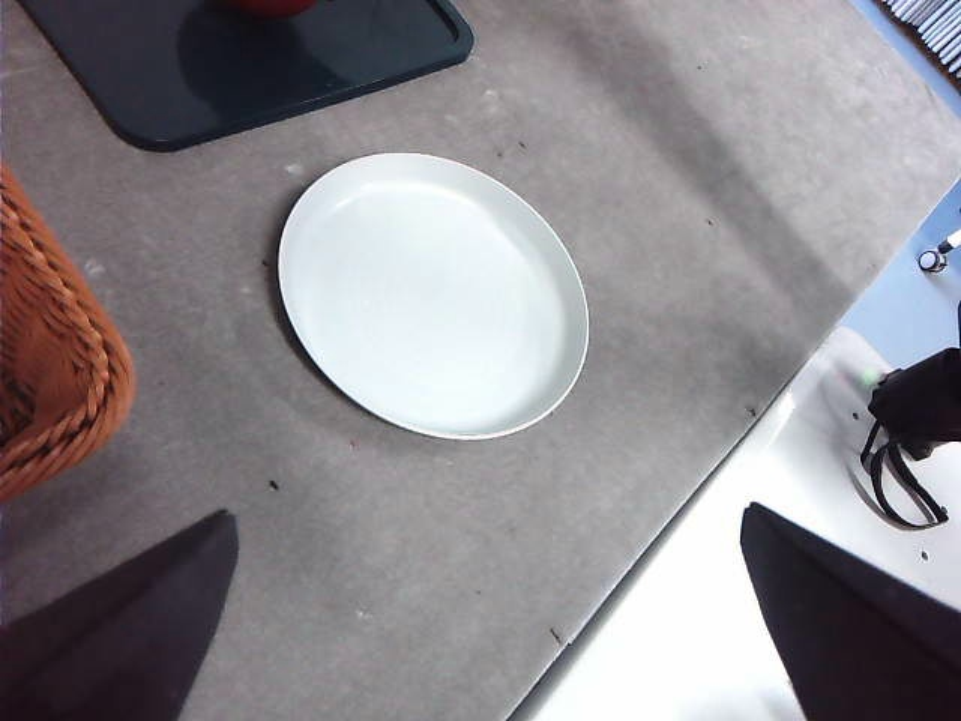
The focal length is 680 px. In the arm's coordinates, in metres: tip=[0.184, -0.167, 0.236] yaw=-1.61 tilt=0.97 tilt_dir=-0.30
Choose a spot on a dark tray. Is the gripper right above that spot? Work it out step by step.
Dark tray: at (182, 74)
Going straight down, the gripper lands at: (319, 682)
Offset right in the picture ≈ -0.123 m
Offset up in the picture ≈ 0.309 m
Picture right, in the arm's axes = (cos(yaw), sin(yaw)) = (cos(-1.61), sin(-1.61)) = (-0.039, -0.999)
Picture up, in the arm's axes = (-sin(yaw), cos(yaw)) = (0.999, -0.039)
Move = offset right × picture right + offset up × picture up = -0.123 × (-0.039, -0.999) + 0.309 × (0.999, -0.039) = (0.313, 0.111) m
Target = tip + move = (0.184, -0.167) + (0.313, 0.111) = (0.497, -0.056) m
Length of the move = √(0.313² + 0.111²) = 0.332 m
Lined up (within 0.02 m)? 0.332 ≥ 0.02, so no
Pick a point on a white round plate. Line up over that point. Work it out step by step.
White round plate: at (431, 292)
Going straight down, the gripper lands at: (319, 682)
Offset right in the picture ≈ 0.036 m
Offset up in the picture ≈ 0.210 m
Picture right, in the arm's axes = (cos(yaw), sin(yaw)) = (cos(-1.61), sin(-1.61)) = (-0.039, -0.999)
Picture up, in the arm's axes = (-sin(yaw), cos(yaw)) = (0.999, -0.039)
Move = offset right × picture right + offset up × picture up = 0.036 × (-0.039, -0.999) + 0.210 × (0.999, -0.039) = (0.208, -0.044) m
Target = tip + move = (0.184, -0.167) + (0.208, -0.044) = (0.392, -0.211) m
Length of the move = √(0.208² + (-0.044)²) = 0.213 m
Already lined up (within 0.02 m)? 0.213 ≥ 0.02, so no
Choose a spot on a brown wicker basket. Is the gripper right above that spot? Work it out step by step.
Brown wicker basket: at (65, 356)
Going straight down, the gripper lands at: (319, 682)
Offset right in the picture ≈ -0.118 m
Offset up in the picture ≈ 0.101 m
Picture right, in the arm's axes = (cos(yaw), sin(yaw)) = (cos(-1.61), sin(-1.61)) = (-0.039, -0.999)
Picture up, in the arm's axes = (-sin(yaw), cos(yaw)) = (0.999, -0.039)
Move = offset right × picture right + offset up × picture up = -0.118 × (-0.039, -0.999) + 0.101 × (0.999, -0.039) = (0.106, 0.114) m
Target = tip + move = (0.184, -0.167) + (0.106, 0.114) = (0.290, -0.053) m
Length of the move = √(0.106² + 0.114²) = 0.156 m
Lined up (within 0.02 m)? 0.156 ≥ 0.02, so no
